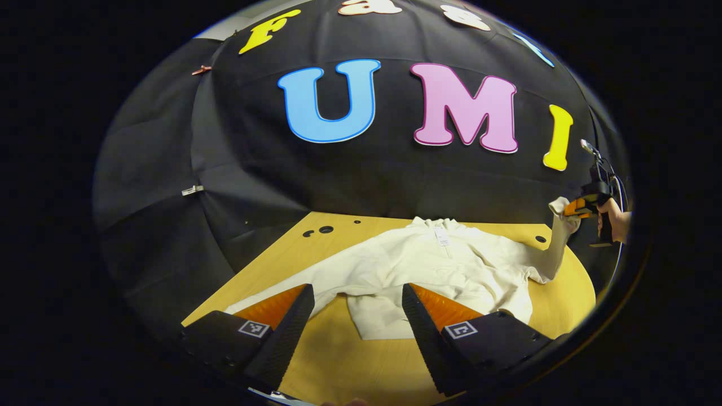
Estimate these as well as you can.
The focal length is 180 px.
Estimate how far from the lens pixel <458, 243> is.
491 mm.
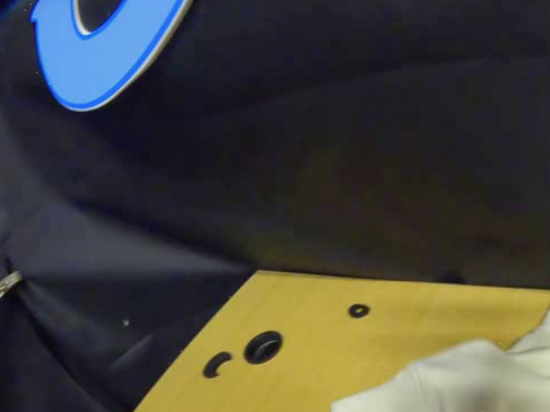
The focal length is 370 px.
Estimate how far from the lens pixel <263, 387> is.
329 mm.
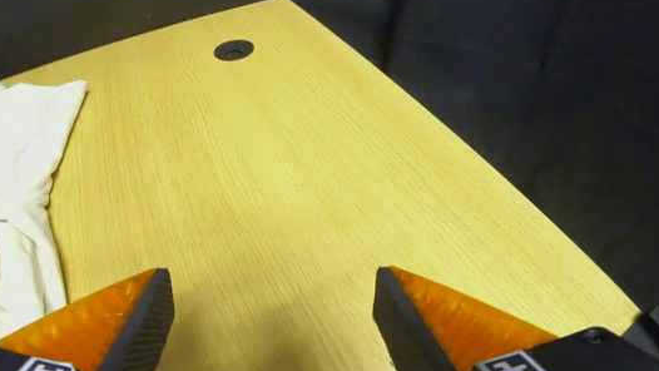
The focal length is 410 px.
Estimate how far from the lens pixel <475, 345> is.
100 mm.
